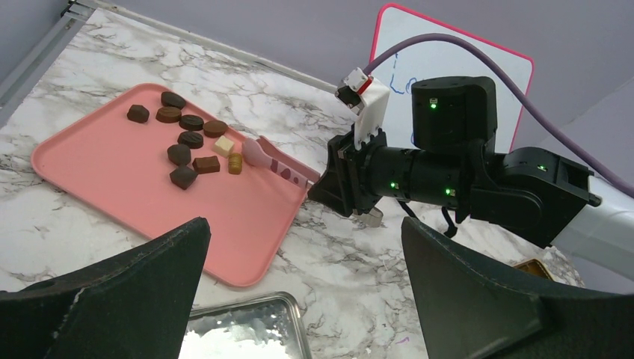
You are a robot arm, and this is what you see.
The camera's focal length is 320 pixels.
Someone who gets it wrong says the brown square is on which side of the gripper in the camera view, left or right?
right
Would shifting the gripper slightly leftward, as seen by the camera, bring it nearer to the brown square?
yes
